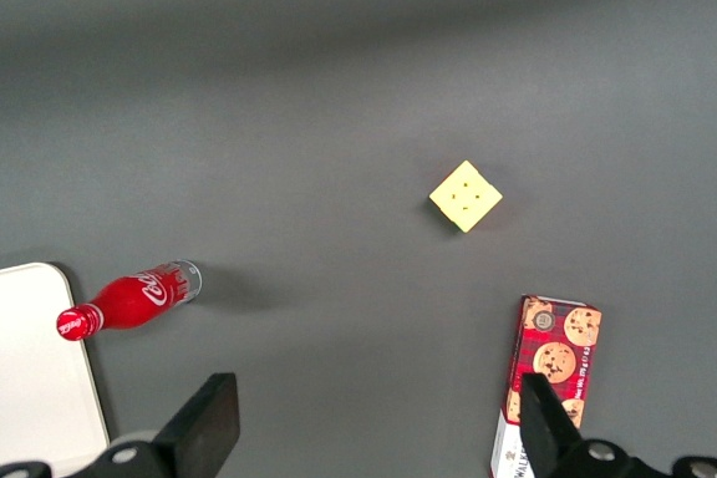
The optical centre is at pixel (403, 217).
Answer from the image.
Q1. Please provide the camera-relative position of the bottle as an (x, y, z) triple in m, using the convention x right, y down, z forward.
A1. (-0.262, 0.082, 0.453)

